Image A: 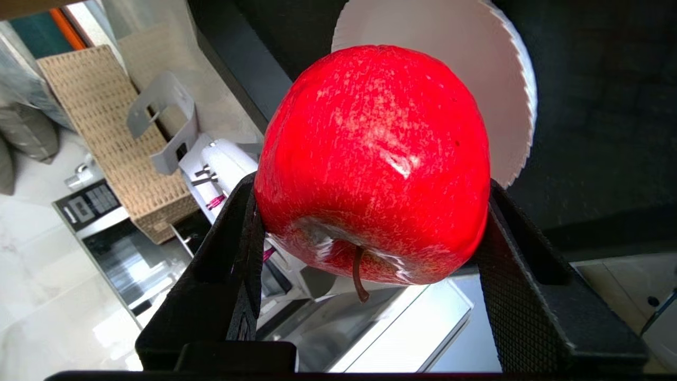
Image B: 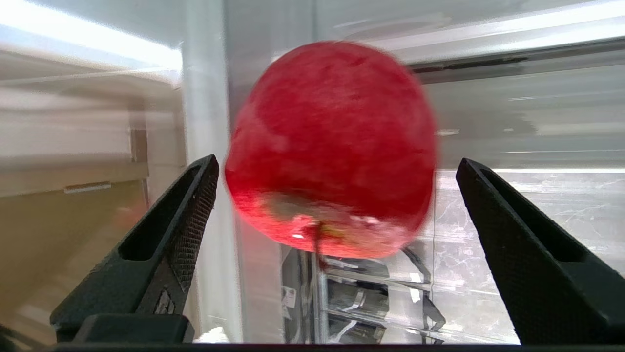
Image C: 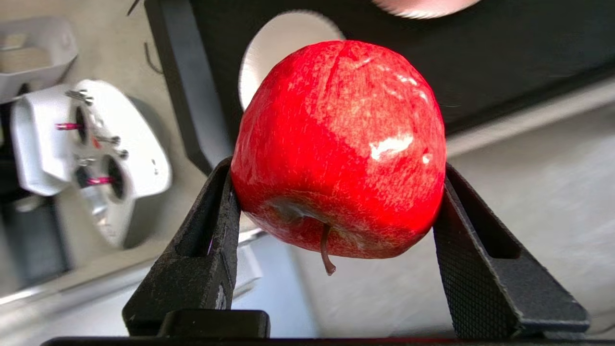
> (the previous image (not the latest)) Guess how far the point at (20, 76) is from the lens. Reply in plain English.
I'd say 29.1 cm.
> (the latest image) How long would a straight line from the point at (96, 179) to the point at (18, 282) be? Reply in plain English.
~43.9 cm
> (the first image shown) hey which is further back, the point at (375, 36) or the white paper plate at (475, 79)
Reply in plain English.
The point at (375, 36), I'd say.
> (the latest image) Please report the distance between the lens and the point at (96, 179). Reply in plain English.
Looks like 33.5 cm.
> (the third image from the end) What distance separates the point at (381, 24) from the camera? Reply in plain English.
I'd estimate 14.8 cm.
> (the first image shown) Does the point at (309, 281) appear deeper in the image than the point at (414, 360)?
yes
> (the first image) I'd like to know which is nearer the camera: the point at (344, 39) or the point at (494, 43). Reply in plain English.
The point at (494, 43).
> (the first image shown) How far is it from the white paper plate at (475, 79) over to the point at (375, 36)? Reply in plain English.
The distance is about 5.0 cm.
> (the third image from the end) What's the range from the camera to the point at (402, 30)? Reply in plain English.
Roughly 14.4 cm from the viewpoint.
